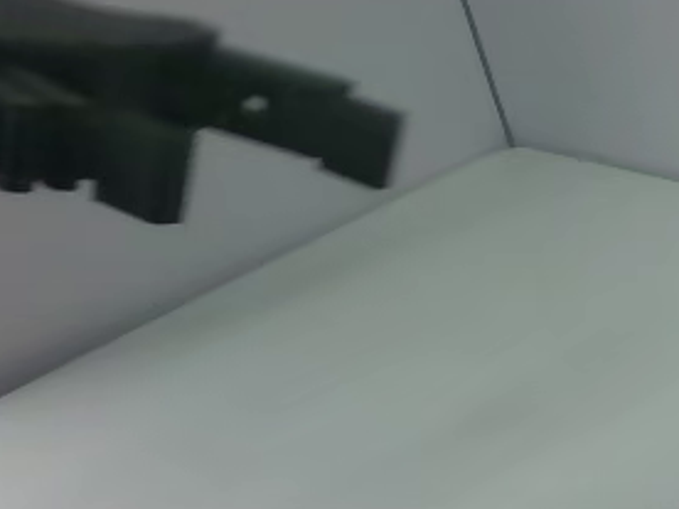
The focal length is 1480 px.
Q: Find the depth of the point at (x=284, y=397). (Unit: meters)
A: approx. 0.736 meters
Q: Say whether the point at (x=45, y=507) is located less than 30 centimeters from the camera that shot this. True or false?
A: false
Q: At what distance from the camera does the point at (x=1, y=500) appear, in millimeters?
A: approx. 746 millimeters
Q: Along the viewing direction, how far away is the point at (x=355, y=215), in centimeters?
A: approx. 95.6 centimeters
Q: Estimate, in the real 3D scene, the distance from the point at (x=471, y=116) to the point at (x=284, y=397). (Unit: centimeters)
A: approx. 30.5 centimeters
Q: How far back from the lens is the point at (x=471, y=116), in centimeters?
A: approx. 96.9 centimeters
